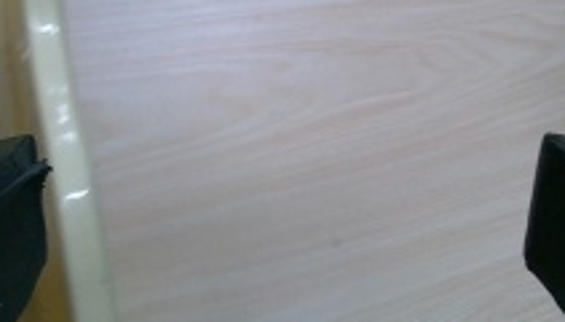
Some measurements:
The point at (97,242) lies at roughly 14 centimeters from the camera.
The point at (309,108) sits 34 centimeters from the camera.
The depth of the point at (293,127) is 34 centimeters.
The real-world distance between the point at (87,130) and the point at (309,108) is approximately 13 centimeters.
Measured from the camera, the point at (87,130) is 29 centimeters away.
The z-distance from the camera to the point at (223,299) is 32 centimeters.
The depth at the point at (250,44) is 33 centimeters.
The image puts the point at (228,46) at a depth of 32 centimeters.
